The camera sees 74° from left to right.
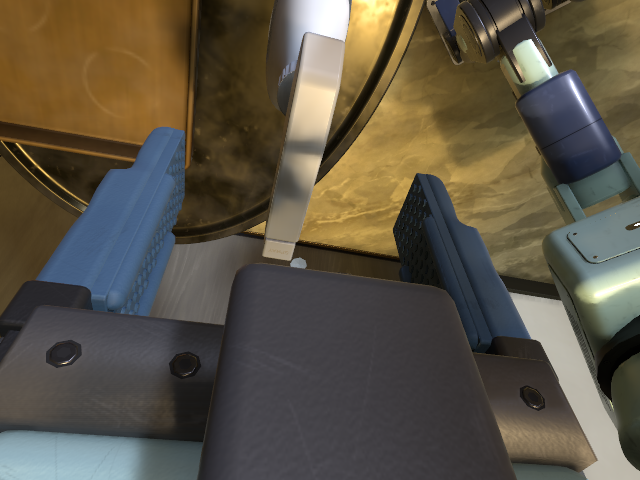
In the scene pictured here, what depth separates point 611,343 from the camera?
374 mm

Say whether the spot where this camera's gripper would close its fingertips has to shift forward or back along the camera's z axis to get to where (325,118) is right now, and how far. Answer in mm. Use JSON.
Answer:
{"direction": "forward", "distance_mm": 29}

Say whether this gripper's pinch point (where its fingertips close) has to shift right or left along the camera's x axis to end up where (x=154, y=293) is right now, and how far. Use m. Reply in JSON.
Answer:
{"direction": "left", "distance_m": 0.038}

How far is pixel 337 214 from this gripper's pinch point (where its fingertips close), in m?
1.070

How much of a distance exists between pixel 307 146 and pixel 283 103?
4.9cm

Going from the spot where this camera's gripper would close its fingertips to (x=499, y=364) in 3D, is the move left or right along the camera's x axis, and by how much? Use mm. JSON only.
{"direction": "right", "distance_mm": 42}

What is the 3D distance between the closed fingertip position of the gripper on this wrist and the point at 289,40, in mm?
130

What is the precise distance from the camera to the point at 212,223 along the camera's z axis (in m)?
0.514

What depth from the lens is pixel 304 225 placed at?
4.093ft

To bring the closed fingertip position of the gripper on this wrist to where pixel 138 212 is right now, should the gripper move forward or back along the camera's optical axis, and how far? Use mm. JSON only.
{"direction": "back", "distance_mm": 51}

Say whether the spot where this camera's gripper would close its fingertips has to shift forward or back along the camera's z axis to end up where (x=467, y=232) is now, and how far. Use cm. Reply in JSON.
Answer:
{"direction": "back", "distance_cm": 2.7}

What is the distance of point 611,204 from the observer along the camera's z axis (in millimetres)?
1224

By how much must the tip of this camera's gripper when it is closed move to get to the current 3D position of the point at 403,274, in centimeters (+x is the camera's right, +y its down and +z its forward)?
(3.7, 3.3, -1.1)

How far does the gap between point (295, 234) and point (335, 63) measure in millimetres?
89

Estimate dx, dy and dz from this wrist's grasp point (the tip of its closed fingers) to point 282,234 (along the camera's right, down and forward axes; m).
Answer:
(-0.012, 0.018, 0.071)

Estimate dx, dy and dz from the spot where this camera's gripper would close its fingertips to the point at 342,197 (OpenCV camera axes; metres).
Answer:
(0.071, -0.099, 1.029)

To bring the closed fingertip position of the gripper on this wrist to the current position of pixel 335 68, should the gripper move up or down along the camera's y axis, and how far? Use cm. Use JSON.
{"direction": "up", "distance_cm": 5.3}

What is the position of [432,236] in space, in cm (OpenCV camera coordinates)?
(3.4, -0.1, 12.7)

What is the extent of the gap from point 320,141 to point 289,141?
0.046ft

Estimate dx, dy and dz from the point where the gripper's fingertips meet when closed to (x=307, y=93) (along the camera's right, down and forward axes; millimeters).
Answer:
(3, -42, 24)
